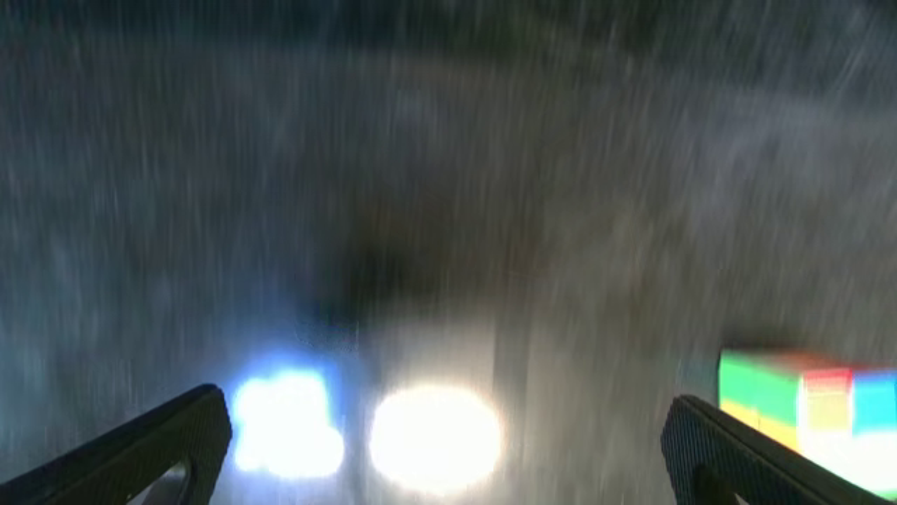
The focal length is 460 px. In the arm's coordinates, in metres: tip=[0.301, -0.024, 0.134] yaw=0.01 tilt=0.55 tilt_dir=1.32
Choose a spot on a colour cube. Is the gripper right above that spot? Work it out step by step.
Colour cube: at (815, 401)
Where the gripper would land: (409, 327)
Offset right in the picture ≈ 0.176 m
Offset up in the picture ≈ -0.026 m
Picture right, in the arm's axes = (cos(yaw), sin(yaw)) = (cos(0.01), sin(0.01)) = (1.000, 0.010)
Picture up, in the arm's axes = (-sin(yaw), cos(yaw)) = (-0.010, 1.000)
Move = offset right × picture right + offset up × picture up = 0.176 × (1.000, 0.010) + (-0.026) × (-0.010, 1.000) = (0.176, -0.024) m
New position = tip + move = (0.301, -0.024) + (0.176, -0.024) = (0.477, -0.048) m
Distance to move = √(0.176² + (-0.024)²) = 0.178 m
Lined up (within 0.02 m)? 0.178 ≥ 0.02, so no
